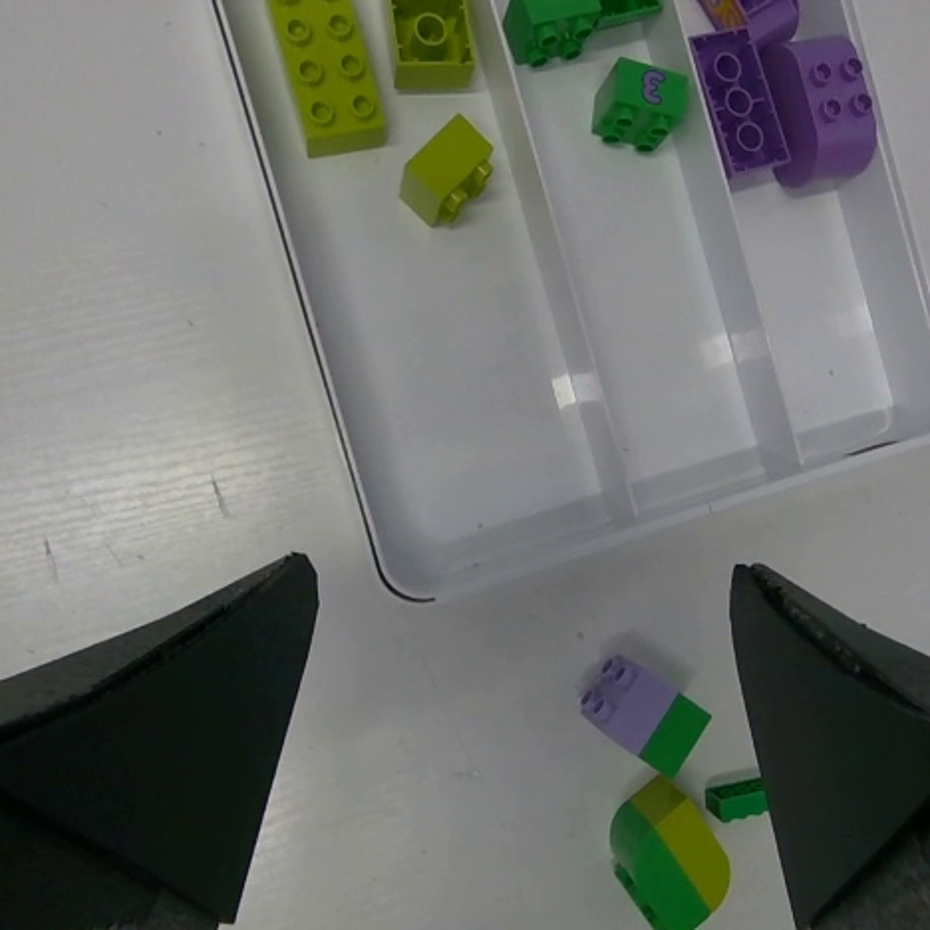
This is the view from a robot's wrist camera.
1. Pretend the robot grabs the purple brick at column 817, row 78 and brings it to the white tray at column 636, row 346. Does the gripper carry it left or right in the frame?
left
2. In the wrist camera image, which vertical direction is the purple brick at column 817, row 78 from the white tray at column 636, row 346? Reply with down or up.
up
3. In which horizontal direction in the image should the gripper be moved to increase its clearance from the green brick at column 640, row 100?
left
